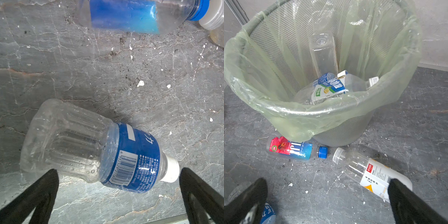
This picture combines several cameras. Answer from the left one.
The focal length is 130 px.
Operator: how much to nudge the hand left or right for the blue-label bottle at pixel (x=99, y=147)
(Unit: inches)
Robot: left: 0.7in
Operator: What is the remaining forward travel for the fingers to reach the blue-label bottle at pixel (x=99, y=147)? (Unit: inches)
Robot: 0.7in
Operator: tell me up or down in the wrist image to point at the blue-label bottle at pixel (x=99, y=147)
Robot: up
